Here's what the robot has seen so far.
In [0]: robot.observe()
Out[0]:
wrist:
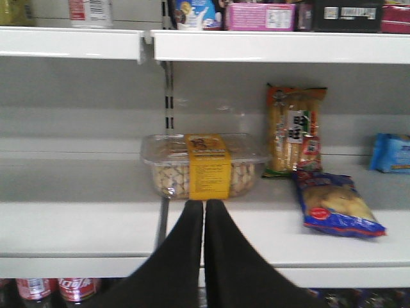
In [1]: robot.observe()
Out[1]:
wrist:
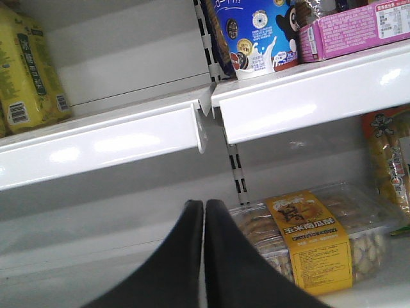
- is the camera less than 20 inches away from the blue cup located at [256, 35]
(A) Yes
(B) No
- A
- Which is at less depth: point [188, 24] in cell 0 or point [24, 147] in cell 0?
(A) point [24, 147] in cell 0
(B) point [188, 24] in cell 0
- B
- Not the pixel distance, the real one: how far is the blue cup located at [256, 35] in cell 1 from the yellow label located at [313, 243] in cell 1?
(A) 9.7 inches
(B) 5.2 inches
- A
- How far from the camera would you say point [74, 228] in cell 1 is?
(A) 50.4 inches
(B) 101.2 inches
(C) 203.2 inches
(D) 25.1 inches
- D
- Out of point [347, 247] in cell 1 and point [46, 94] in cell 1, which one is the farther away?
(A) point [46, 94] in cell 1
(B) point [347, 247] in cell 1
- A
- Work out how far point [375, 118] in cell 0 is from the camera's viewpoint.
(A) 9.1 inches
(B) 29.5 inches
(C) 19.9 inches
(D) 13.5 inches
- B
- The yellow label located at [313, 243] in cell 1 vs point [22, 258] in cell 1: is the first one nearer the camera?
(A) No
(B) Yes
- B
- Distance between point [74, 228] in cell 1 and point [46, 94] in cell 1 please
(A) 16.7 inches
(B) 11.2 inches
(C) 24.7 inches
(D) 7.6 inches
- B
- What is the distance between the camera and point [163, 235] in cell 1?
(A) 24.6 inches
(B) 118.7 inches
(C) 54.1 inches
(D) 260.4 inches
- A
